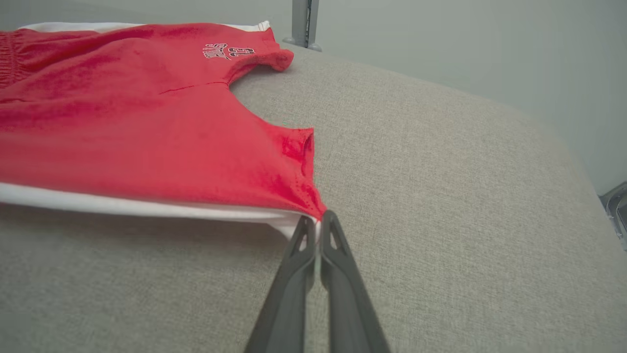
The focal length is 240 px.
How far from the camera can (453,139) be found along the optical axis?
0.831 feet

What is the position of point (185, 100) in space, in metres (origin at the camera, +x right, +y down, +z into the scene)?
(-0.113, -0.084, 0.209)

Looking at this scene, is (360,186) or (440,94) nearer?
(360,186)

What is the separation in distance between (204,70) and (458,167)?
0.887 ft

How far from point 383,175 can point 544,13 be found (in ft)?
1.891

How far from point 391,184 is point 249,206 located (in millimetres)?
125

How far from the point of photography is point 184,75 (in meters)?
0.236

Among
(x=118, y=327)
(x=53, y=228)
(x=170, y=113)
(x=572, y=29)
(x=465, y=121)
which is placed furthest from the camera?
(x=572, y=29)

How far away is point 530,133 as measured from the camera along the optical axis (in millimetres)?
293

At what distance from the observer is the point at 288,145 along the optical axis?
197 millimetres

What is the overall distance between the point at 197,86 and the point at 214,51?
0.080 meters

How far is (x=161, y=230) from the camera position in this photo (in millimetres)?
158

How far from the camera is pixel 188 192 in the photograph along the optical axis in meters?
0.139

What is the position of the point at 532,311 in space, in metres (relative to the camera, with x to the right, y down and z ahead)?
(0.145, 0.076, 0.154)

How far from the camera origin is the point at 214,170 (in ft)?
0.522

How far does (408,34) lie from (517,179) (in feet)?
1.576

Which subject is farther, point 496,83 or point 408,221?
point 496,83

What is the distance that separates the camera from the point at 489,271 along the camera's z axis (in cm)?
16.7

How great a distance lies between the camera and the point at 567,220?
20.7 cm

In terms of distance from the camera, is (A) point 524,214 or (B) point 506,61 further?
(B) point 506,61

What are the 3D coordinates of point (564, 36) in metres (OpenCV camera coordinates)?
(0.511, -0.327, 0.459)

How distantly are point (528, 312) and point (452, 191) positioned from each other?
10.0cm

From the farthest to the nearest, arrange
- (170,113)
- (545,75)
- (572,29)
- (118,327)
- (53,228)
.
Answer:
(545,75), (572,29), (170,113), (53,228), (118,327)
